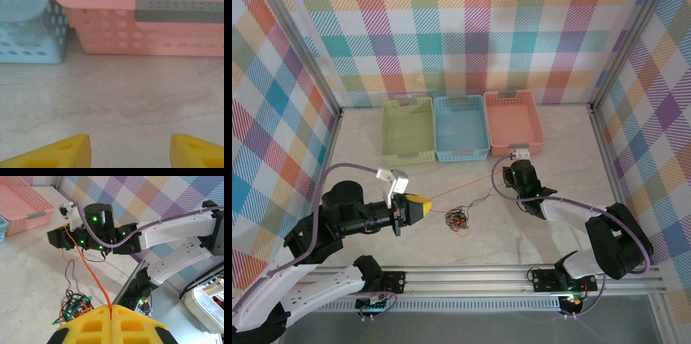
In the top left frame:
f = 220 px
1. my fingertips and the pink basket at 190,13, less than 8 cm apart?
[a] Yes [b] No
[b]
